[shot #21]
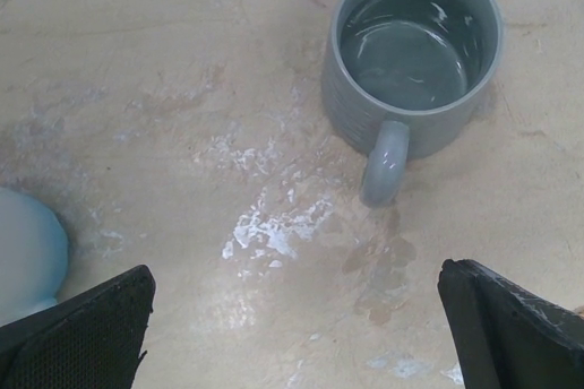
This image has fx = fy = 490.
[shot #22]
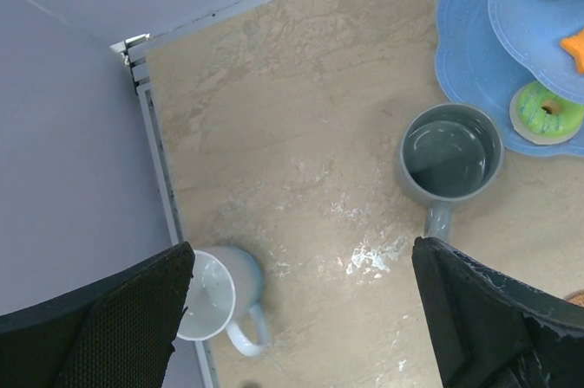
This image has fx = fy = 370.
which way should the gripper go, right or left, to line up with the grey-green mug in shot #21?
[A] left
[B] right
B
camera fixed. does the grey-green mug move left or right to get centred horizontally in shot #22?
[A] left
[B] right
A
